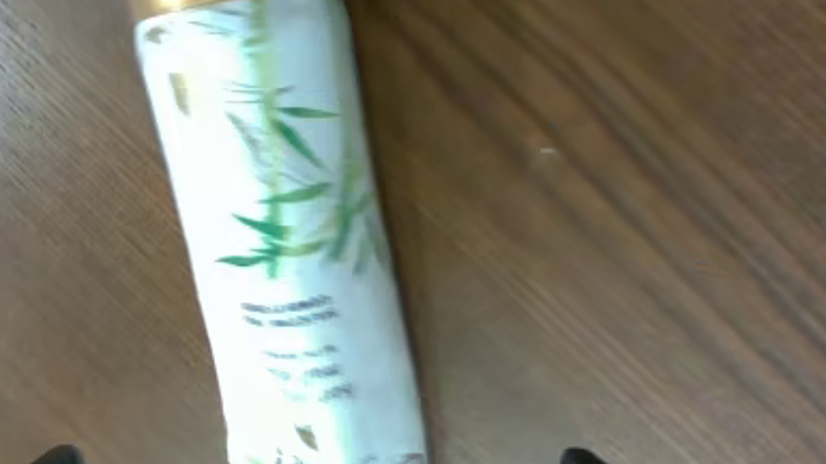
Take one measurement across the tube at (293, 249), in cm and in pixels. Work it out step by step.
Physical size ≈ 4.8 cm
Opposite edges: (191, 264), (384, 236)
Size in the image = √((384 − 191)² + (264 − 236)²) = 195 px
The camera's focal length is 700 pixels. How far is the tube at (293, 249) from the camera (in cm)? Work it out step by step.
Distance = focal length × physical size ÷ size in the image = 700 × 4.8 ÷ 195 = 17.2 cm
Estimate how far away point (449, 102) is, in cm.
18.4
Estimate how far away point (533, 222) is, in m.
0.185
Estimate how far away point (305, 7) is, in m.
0.155
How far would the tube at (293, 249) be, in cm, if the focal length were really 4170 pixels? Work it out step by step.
Distance = focal length × physical size ÷ size in the image = 4170 × 4.8 ÷ 195 = 102.6 cm
